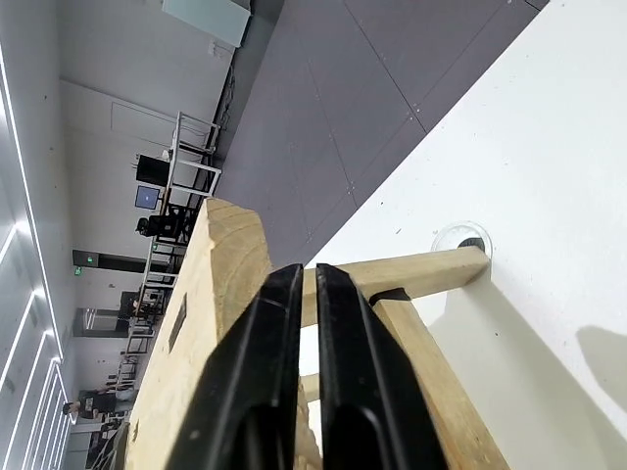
<question>I need the actual distance from the spot at pixel column 597, row 374 to the spot at pixel column 615, row 356, not the on-screen one. (Unit: mm)</question>
<answer>14mm</answer>
<question>Depth-wise, which is further back, the spot at pixel column 597, row 374 or the spot at pixel column 531, row 135?
a. the spot at pixel column 597, row 374 b. the spot at pixel column 531, row 135</question>
<answer>b.</answer>
<question>Camera distance of the spot at pixel column 505, row 282?
a. 224mm b. 447mm c. 316mm</question>
<answer>a.</answer>
<question>Does the spot at pixel column 591, row 319 lie farther from the camera than the spot at pixel column 506, row 185?
a. Yes b. No</question>
<answer>b.</answer>
<question>Is the spot at pixel column 517, row 379 nearer to the point the photo was taken from than the spot at pixel column 615, row 356?
a. Yes b. No</question>
<answer>b.</answer>
<question>The spot at pixel column 505, row 282 from the spot at pixel column 506, row 185, distance?
a. 135mm b. 77mm</question>
<answer>b.</answer>
<question>What is the distance between the spot at pixel column 517, row 379 and the spot at pixel column 591, row 319, measured point to point?
a. 59mm b. 92mm</question>
<answer>a.</answer>
